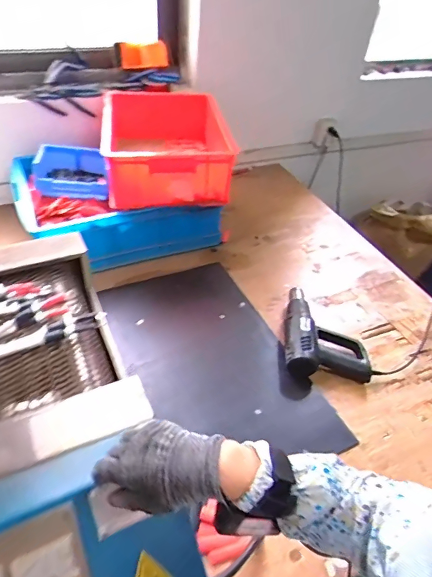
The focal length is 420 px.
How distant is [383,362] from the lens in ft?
3.33

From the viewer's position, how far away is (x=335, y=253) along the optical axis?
135.0 cm

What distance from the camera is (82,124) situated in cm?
124.0

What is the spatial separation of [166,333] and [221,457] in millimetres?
595

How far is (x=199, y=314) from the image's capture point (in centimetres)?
103.0

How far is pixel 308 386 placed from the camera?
0.87 metres

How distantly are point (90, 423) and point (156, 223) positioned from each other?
646 mm

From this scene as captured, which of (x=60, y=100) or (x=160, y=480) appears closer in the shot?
(x=160, y=480)

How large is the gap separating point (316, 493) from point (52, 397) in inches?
15.00

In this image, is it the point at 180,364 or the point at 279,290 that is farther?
the point at 279,290

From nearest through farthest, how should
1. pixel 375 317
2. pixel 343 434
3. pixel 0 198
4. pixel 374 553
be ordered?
pixel 374 553, pixel 343 434, pixel 375 317, pixel 0 198

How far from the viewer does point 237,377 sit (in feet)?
3.13

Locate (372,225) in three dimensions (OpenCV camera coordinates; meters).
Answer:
(0.931, -0.374, 2.490)

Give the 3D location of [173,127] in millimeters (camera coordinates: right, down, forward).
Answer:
(-137, -511, 1335)

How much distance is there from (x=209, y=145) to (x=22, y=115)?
53.5cm

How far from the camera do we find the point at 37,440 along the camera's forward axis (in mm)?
513

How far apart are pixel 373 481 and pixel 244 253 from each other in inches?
33.65

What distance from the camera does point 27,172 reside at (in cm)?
108.9

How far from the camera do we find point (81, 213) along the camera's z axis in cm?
102.3

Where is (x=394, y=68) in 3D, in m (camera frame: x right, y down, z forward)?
(0.702, -0.865, 1.649)

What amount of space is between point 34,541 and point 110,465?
128mm

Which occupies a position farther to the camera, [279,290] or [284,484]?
[279,290]

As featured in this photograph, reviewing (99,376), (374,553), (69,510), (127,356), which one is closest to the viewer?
(374,553)
